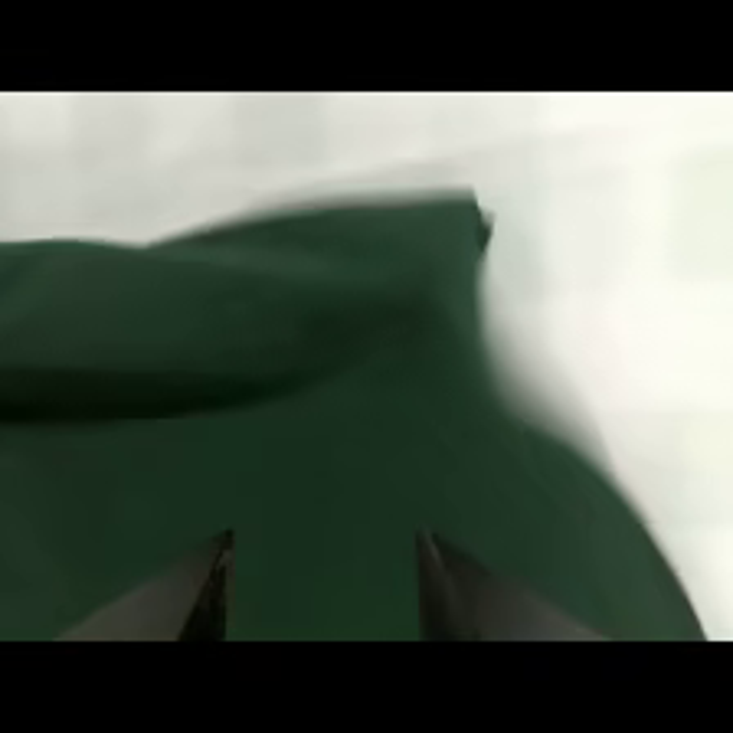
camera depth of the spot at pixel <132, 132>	324 millimetres
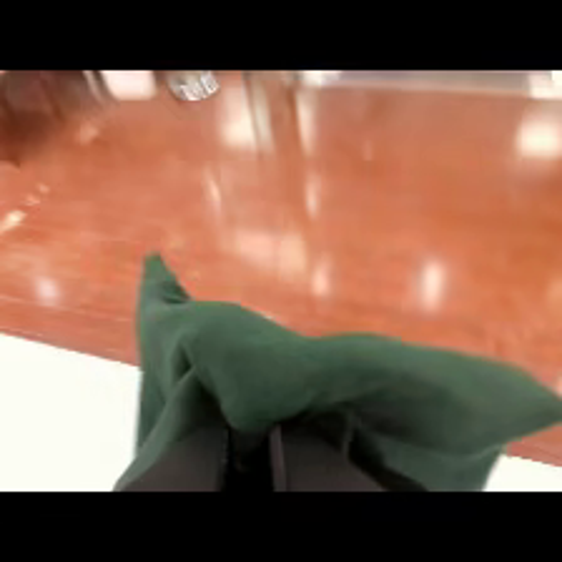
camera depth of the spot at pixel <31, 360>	831 millimetres
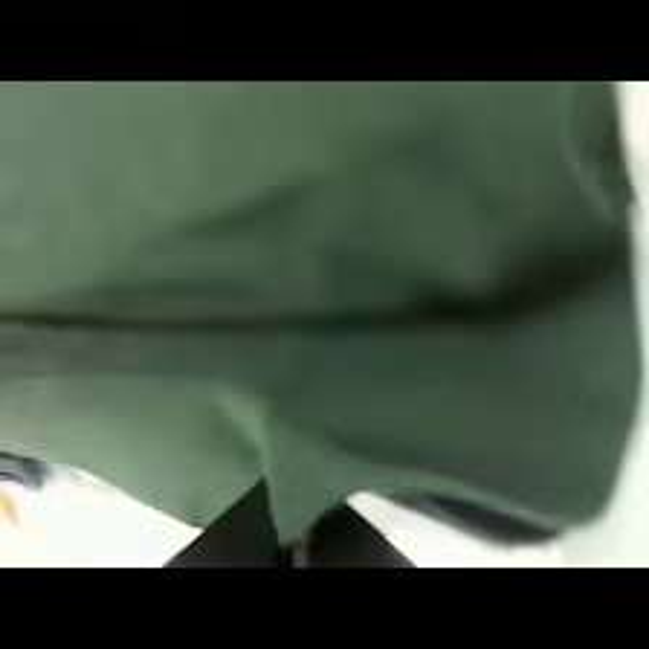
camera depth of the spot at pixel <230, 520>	153 millimetres
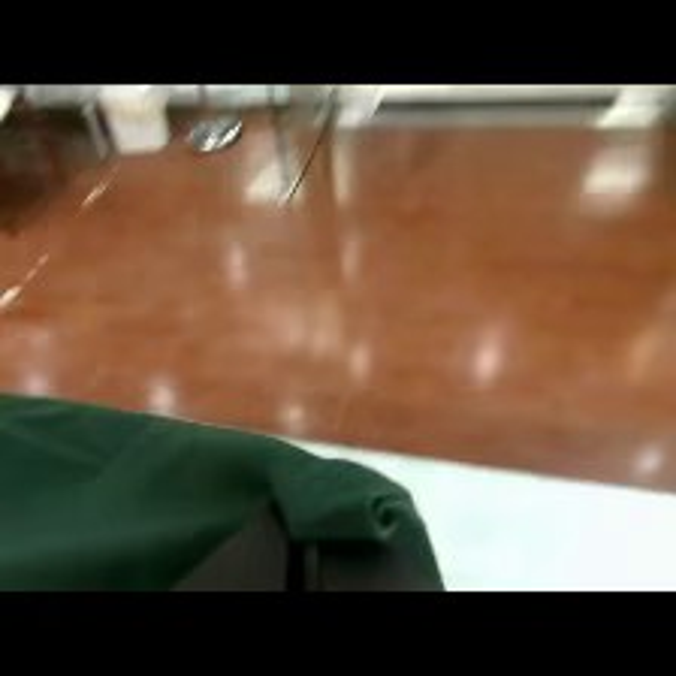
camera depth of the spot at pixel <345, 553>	150 millimetres
